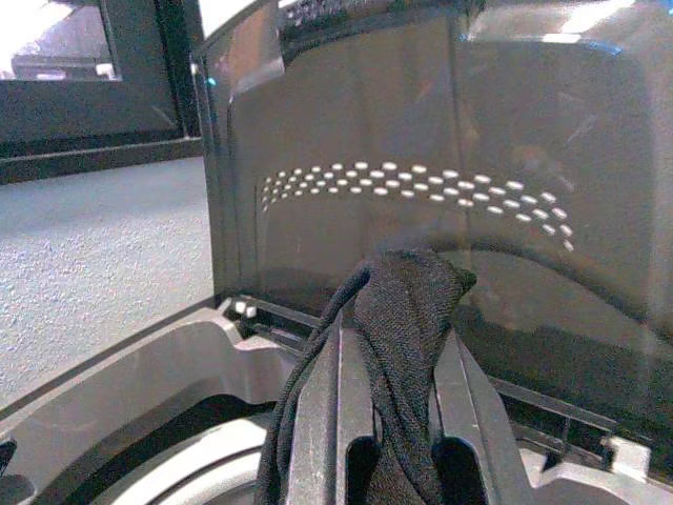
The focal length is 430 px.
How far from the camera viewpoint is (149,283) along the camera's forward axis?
0.57 meters

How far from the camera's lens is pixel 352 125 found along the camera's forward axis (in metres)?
0.32

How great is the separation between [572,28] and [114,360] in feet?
1.40

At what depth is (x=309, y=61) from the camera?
32.7cm

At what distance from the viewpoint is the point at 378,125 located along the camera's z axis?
0.31 meters

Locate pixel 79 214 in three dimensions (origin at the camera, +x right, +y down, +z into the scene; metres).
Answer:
(-0.300, -0.039, 0.494)

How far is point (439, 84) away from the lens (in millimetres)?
270

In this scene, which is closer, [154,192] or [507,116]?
[507,116]

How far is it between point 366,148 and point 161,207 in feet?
1.17

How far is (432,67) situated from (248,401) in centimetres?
36.0

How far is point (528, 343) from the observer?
0.29 m

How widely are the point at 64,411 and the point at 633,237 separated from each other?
17.05 inches

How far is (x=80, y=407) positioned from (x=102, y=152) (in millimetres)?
283

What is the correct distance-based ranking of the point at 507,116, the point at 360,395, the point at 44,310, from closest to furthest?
the point at 360,395
the point at 507,116
the point at 44,310

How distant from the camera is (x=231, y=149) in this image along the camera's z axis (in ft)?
1.37

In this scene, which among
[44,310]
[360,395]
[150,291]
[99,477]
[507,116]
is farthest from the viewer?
[150,291]

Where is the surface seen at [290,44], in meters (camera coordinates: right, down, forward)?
(-0.036, -0.160, 0.334)

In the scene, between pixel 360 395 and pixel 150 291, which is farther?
pixel 150 291

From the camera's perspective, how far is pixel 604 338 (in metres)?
0.26

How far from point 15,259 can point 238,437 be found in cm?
30.6

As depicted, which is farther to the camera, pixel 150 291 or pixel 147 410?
pixel 150 291

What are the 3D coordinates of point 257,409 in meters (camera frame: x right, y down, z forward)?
(-0.089, 0.181, 0.474)

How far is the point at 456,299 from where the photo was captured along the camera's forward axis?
0.09m
